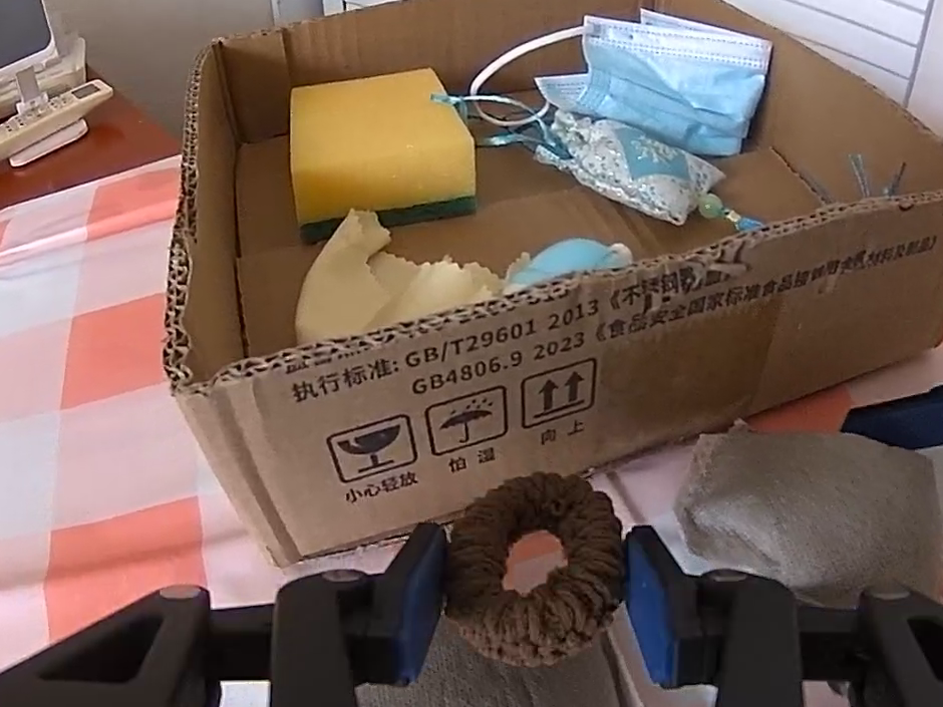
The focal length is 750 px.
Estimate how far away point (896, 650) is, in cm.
7.4
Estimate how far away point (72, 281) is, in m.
0.291
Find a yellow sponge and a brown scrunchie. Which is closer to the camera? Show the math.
Yellow sponge: pixel (370, 145), depth ≈ 26.7 cm
Brown scrunchie: pixel (526, 630), depth ≈ 12.4 cm
Depths: 12.4 < 26.7
Closer to the camera: brown scrunchie
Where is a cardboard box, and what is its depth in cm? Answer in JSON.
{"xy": [347, 440], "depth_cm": 16.9}
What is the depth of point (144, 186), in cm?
34.5
